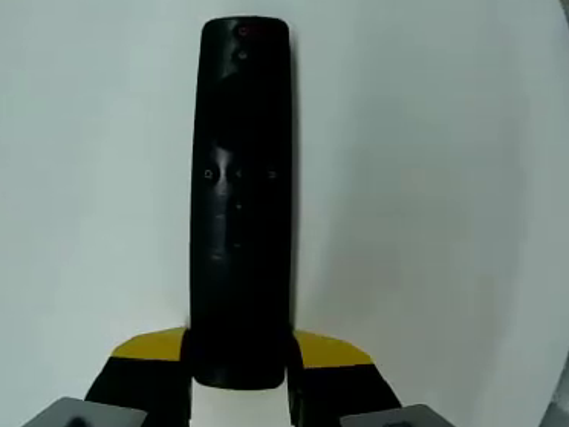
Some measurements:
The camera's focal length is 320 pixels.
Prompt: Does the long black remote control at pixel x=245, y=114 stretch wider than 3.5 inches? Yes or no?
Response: No

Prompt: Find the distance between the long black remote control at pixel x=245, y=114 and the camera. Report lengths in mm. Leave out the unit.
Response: 117

